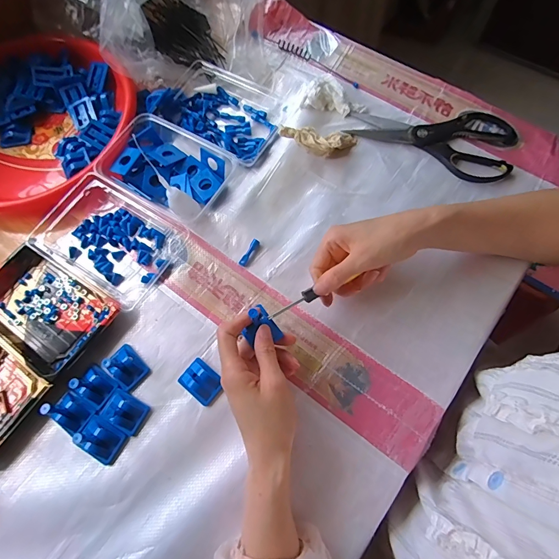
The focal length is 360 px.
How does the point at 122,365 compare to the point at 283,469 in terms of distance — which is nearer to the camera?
the point at 283,469

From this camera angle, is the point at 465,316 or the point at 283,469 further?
the point at 465,316

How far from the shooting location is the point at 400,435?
1.209ft

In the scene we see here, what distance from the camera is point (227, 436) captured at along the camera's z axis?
381mm

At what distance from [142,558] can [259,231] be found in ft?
1.190

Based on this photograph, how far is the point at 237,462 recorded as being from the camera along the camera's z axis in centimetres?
37.1

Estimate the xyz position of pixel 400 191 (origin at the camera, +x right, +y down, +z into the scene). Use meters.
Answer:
(0.159, -0.116, 0.470)

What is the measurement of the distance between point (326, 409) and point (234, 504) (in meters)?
0.130

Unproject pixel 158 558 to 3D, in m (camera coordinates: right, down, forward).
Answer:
(-0.115, 0.263, 0.339)

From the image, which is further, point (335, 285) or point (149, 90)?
point (149, 90)

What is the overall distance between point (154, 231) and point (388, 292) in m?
0.302

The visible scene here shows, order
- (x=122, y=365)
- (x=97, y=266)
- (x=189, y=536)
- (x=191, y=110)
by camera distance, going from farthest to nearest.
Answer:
(x=191, y=110)
(x=97, y=266)
(x=122, y=365)
(x=189, y=536)

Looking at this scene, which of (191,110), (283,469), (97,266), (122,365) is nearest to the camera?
(283,469)

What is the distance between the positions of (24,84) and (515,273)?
0.718 meters

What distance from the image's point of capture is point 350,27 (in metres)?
1.625

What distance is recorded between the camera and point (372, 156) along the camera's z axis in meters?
0.493

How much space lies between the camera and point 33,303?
0.439 meters

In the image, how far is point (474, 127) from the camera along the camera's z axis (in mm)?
505

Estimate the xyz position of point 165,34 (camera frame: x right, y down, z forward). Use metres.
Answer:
(-0.182, -0.390, 0.572)

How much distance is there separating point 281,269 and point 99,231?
9.68 inches

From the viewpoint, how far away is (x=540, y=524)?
0.242 meters

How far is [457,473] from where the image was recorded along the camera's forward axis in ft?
1.209

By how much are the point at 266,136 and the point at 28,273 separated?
0.367 m
